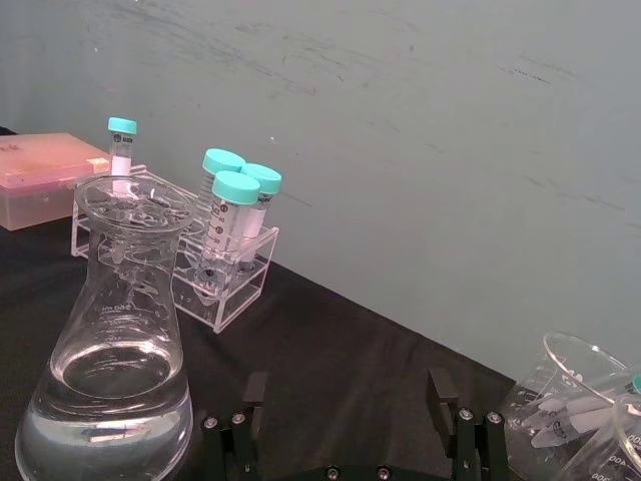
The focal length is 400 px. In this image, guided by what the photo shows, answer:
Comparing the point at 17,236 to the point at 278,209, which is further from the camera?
the point at 278,209

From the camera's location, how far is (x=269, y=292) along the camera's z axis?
1.296ft

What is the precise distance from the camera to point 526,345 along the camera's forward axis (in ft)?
2.232

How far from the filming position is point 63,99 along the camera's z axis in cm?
84.3

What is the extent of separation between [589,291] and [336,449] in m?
0.543

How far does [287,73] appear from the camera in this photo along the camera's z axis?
2.161 ft

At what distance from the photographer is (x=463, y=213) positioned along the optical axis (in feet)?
2.101

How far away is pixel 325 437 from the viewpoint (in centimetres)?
27.7

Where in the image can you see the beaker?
(121, 342)

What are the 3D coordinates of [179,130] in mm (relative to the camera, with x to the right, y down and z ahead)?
(-274, -216, 768)

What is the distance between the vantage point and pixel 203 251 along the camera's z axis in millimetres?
311

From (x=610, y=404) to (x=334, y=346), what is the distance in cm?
20.4

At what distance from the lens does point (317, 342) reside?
35.7 centimetres

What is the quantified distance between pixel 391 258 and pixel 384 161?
0.171 metres

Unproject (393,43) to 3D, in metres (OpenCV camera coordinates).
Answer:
(0.110, -0.298, 0.591)

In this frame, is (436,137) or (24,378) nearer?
(24,378)

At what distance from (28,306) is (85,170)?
15.7 cm

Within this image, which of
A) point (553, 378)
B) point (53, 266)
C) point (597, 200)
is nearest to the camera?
point (553, 378)
